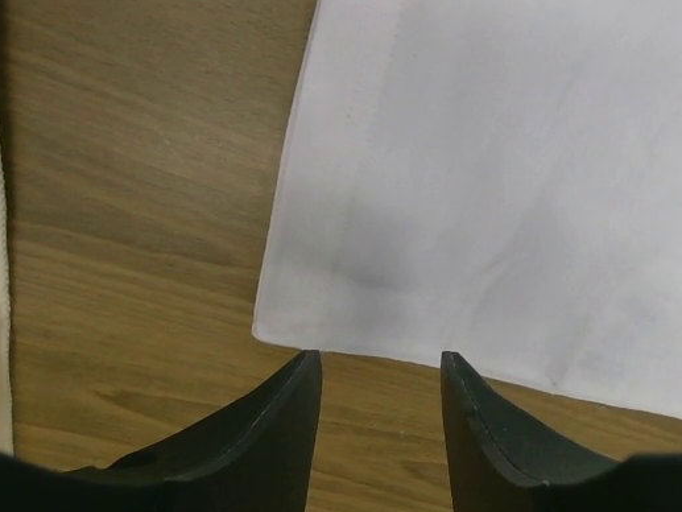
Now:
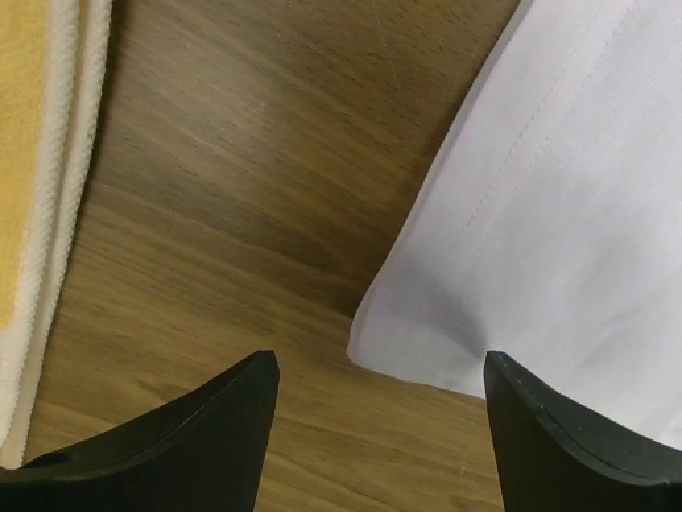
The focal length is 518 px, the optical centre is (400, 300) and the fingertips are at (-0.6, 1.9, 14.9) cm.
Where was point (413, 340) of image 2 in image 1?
[309, 313]
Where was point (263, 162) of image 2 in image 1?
[145, 180]
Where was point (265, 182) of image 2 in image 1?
[152, 196]
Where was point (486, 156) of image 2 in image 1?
[327, 136]
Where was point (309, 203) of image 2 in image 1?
[193, 208]
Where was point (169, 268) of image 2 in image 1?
[94, 285]
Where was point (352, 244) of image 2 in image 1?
[238, 237]
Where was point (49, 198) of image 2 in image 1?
out of view
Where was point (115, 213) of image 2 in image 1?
[38, 244]
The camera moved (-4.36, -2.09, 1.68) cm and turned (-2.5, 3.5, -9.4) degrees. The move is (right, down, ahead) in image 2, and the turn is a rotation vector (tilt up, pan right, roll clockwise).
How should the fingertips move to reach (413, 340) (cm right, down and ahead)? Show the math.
In image 1: (309, 313)
Lens distortion: small
With the camera's turn undone = (309, 313) rotated by (2.5, -3.5, 9.4) degrees = (277, 273)
Parallax in x = 277 − 413 = -136 px
Pixels from centre = 277 − 400 = -123 px
Depth = (focal length × move right − pixels from centre × move ahead) ÷ parallax = (518 × (-4.36) − (-123) × 1.68) ÷ (-136) = (-2258.48 − (-206.64)) ÷ (-136) = -2051.84 ÷ (-136) = 15.1 cm
Right of the camera = (x − centre x) × depth ÷ focal length = (413 − 400) × 15.1 ÷ 518 = 0.4 cm
Down from the camera = (y − centre y) × depth ÷ focal length = (340 − 300) × 15.1 ÷ 518 = 1.2 cm
From the fingertips = (right, down, depth) − fingertips = (0.4, 1.2, 15.1) − (-0.6, 1.9, 14.9) = (1.0, -0.7, 0.2) cm
Between the fingers? maybe
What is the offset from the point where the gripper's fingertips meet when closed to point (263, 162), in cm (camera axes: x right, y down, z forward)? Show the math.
In image 1: (145, 180)
Lens distortion: small
With the camera's turn undone = (145, 180) rotated by (2.5, -3.5, 9.4) degrees = (127, 107)
Parallax in x = 127 − 263 = -136 px
Pixels from centre = 127 − 400 = -273 px
Depth = (focal length × move right − pixels from centre × move ahead) ÷ parallax = (518 × (-4.36) − (-273) × 1.68) ÷ (-136) = (-2258.48 − (-458.64)) ÷ (-136) = -1799.84 ÷ (-136) = 13.2 cm
Right of the camera = (x − centre x) × depth ÷ focal length = (263 − 400) × 13.2 ÷ 518 = -3.5 cm
Down from the camera = (y − centre y) × depth ÷ focal length = (162 − 300) × 13.2 ÷ 518 = -3.5 cm
From the fingertips = (right, down, depth) − fingertips = (-3.5, -3.5, 13.2) − (-0.6, 1.9, 14.9) = (-2.9, -5.4, -1.7) cm
Between the fingers? no
